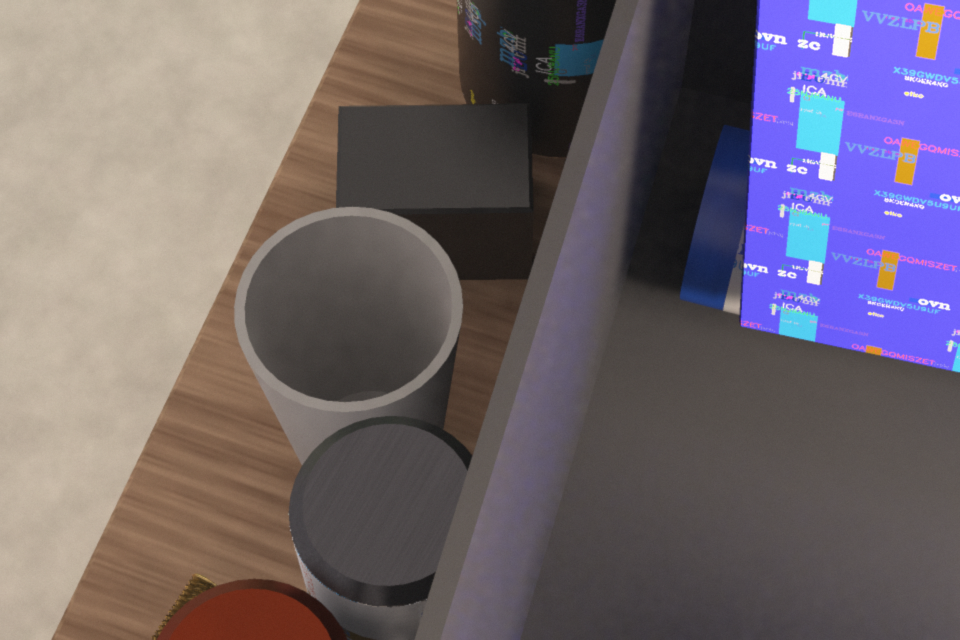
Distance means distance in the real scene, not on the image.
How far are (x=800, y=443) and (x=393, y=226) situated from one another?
171mm

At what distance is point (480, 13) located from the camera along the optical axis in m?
0.65

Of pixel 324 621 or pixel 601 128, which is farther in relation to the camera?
pixel 324 621

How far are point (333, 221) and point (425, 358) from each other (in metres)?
0.07

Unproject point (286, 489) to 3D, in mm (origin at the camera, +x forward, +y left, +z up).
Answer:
(657, 65, -57)

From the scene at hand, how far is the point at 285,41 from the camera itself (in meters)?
1.69

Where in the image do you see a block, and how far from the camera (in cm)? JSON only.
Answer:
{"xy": [446, 178], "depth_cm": 65.0}

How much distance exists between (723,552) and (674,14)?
176mm

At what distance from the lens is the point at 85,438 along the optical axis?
1528 millimetres

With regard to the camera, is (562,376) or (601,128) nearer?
(601,128)

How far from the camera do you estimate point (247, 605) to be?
500 mm

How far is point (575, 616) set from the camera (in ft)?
2.08

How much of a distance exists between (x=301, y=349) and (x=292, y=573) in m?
0.08

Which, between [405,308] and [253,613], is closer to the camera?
[253,613]

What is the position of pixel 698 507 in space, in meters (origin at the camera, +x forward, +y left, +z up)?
(0.650, -0.072, -0.062)

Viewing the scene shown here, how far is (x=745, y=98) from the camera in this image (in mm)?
716

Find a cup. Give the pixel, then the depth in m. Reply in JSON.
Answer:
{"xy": [350, 322], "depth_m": 0.629}

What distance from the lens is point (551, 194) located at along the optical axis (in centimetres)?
70.6

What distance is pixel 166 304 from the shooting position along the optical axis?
157.8cm
